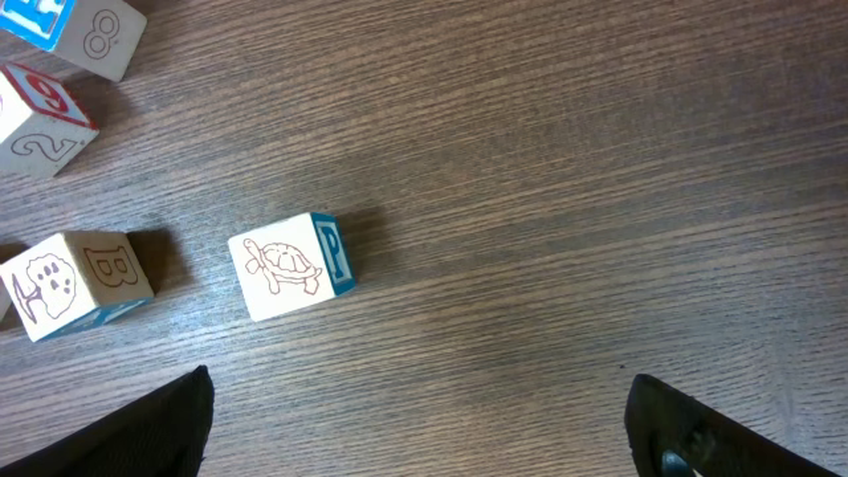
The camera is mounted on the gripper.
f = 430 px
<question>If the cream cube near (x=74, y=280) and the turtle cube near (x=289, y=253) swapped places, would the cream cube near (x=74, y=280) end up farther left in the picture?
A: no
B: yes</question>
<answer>A: no</answer>
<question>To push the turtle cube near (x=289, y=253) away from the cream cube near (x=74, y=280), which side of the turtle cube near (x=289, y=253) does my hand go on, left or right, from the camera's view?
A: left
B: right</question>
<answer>A: left</answer>
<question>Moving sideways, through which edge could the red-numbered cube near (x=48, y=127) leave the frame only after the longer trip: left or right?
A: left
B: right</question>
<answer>B: right</answer>
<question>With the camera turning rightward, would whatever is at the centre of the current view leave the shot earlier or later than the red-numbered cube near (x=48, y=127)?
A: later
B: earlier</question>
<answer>A: later</answer>
